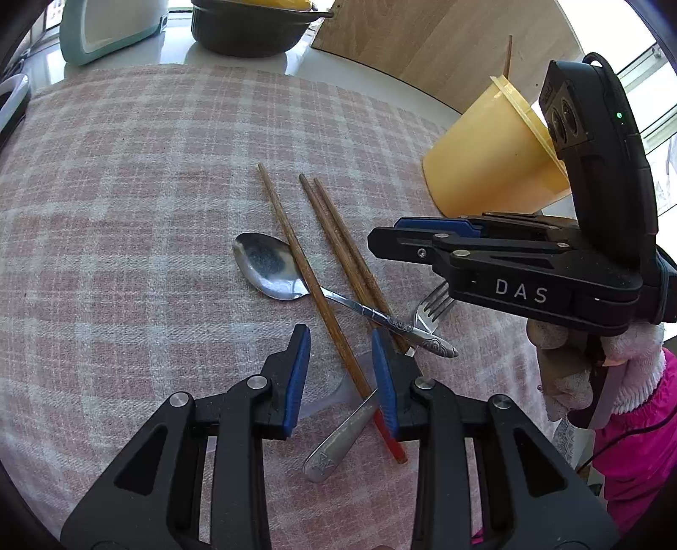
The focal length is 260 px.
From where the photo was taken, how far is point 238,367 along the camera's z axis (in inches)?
4.87

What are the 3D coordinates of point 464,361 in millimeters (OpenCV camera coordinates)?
(108, 80, 197)

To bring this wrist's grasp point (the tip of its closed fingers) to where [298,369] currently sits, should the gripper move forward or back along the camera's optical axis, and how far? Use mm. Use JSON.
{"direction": "back", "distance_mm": 40}

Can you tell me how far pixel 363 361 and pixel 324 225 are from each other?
0.308 ft

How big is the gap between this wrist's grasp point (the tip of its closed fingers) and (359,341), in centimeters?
3.6

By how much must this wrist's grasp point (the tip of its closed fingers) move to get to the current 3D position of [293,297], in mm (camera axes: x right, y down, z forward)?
(-26, -18, 18)

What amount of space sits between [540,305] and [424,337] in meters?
0.101

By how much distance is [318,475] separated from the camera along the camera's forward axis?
3.91 inches

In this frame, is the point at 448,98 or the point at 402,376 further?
the point at 448,98

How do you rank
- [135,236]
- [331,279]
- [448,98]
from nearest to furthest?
[135,236], [331,279], [448,98]

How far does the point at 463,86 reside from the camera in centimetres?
39.8

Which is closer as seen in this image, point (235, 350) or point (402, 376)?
point (402, 376)

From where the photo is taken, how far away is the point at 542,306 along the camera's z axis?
0.227 ft

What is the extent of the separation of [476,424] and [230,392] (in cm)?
7.7

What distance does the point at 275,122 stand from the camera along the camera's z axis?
0.643 ft

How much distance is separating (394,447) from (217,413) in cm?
12.1

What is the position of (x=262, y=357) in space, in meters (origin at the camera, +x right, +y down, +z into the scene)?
(-0.041, 0.048, 0.131)

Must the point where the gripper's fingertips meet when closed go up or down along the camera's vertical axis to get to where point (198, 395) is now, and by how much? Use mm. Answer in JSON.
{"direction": "down", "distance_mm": 30}

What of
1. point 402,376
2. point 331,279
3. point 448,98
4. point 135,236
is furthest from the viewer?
point 448,98

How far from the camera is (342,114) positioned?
242 millimetres

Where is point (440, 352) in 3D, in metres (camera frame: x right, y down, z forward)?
(0.070, 0.059, 0.166)

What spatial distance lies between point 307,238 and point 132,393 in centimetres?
14.3

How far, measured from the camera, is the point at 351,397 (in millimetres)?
145

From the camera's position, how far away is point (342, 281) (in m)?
0.171

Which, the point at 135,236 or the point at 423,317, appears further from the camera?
the point at 423,317

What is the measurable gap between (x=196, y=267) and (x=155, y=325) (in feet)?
0.133

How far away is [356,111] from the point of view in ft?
0.842
